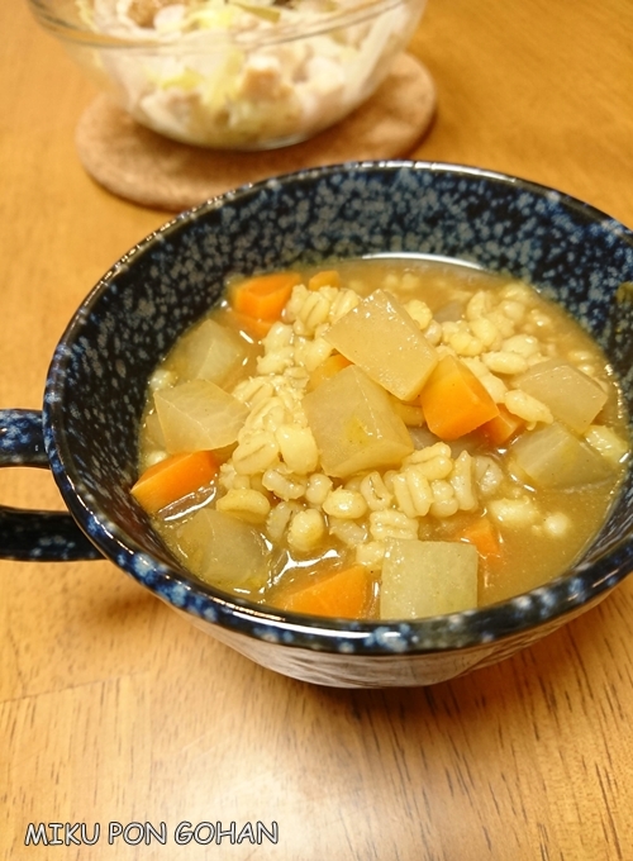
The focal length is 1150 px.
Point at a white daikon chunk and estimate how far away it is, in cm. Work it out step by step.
Location: (385, 345)
Edges: (351, 310), (424, 383)
Span in pixels = √((424 − 351)² + (383 − 310)²) = 103 px
Physical span ≈ 2.2 cm
Depth = focal length × physical span ÷ span in pixels = 1150 × 2.2 ÷ 103 = 24.6 cm
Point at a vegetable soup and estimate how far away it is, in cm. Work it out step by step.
Location: (382, 439)
Edges: (139, 451), (626, 428)
Span in pixels = √((626 − 139)² + (451 − 428)²) = 488 px
Physical span ≈ 10.3 cm
Depth = focal length × physical span ÷ span in pixels = 1150 × 10.3 ÷ 488 = 24.3 cm
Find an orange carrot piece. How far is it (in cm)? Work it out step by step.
Location: (333, 595)
Edges: (276, 605), (371, 588)
Span in pixels = √((371 − 276)² + (605 − 588)²) = 97 px
Physical span ≈ 1.9 cm
Depth = focal length × physical span ÷ span in pixels = 1150 × 1.9 ÷ 97 = 22.5 cm
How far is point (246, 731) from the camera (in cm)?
23.6
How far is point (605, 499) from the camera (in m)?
0.242
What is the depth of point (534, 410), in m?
0.244
